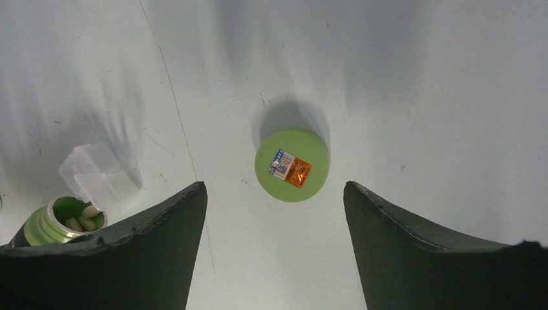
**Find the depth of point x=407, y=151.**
180mm

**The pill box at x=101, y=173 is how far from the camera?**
222mm

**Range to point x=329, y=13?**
174mm

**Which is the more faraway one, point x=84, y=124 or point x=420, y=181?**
Point x=84, y=124

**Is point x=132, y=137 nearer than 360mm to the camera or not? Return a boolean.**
True

